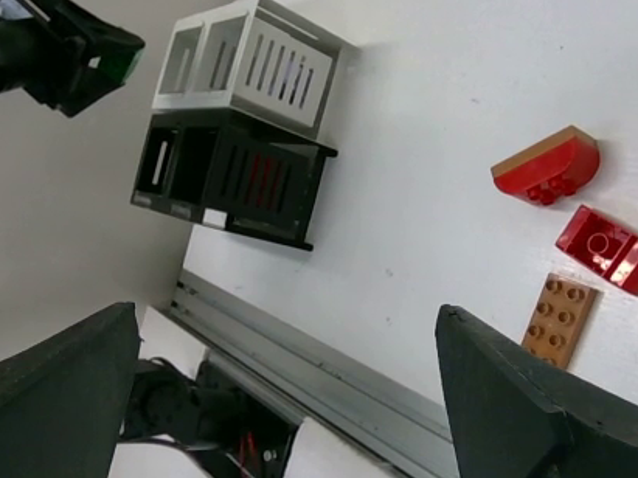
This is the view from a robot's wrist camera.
depth from camera for the flat red brick located at [610, 250]
Report lengths in inches. about 14.4 inches
How much is the distance from the flat red brick located at [610, 250] to the orange-brown brick located at [558, 320] in inches? about 2.2 inches
depth of the curved red brick located at [547, 165]
Report lengths in inches. about 15.6 inches
What's the z-distance of the orange-brown brick located at [558, 320] from the camera in inches? about 15.3 inches
